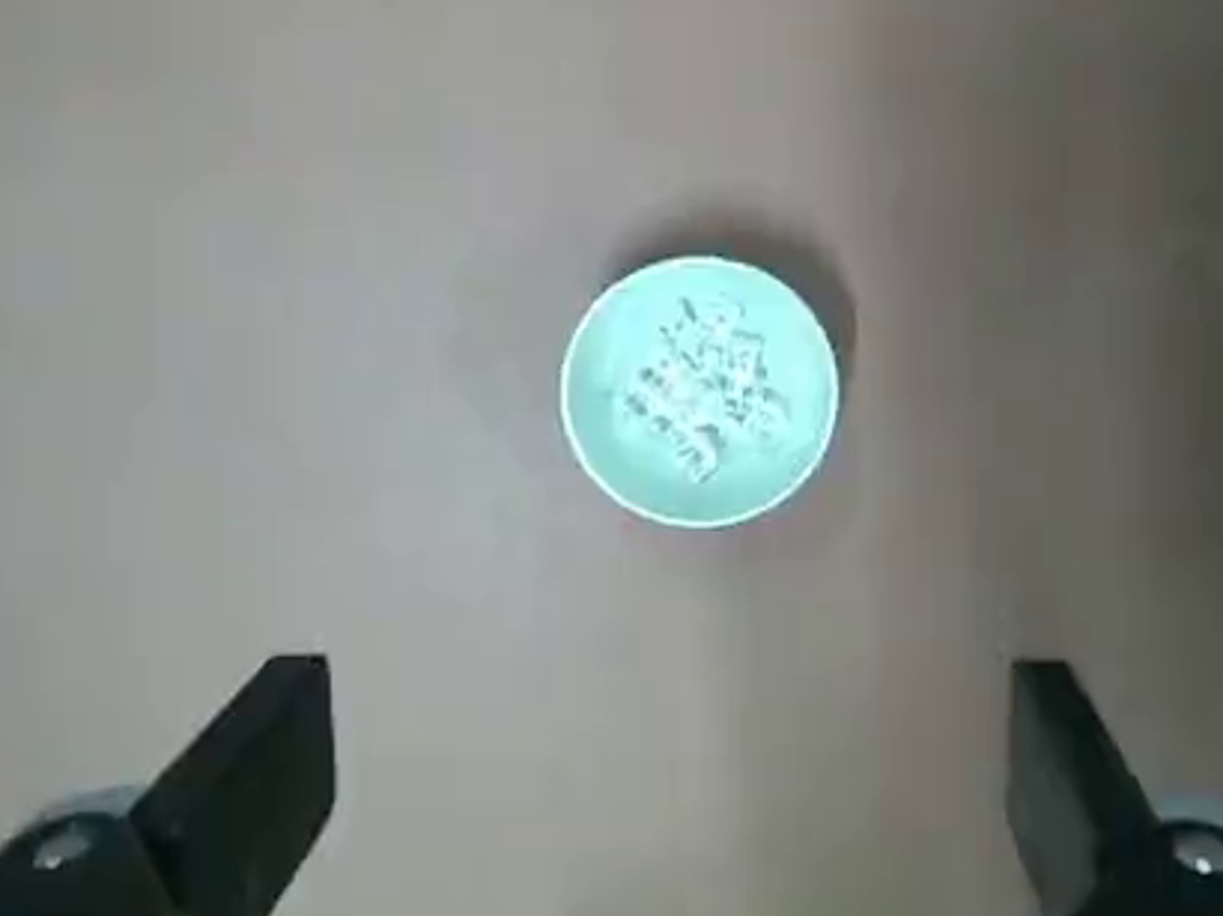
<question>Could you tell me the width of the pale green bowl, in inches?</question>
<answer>Width-wise, the pale green bowl comes in at 5.4 in.</answer>
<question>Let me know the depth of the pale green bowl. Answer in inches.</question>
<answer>The distance between the lens and the pale green bowl is 23.4 in.</answer>
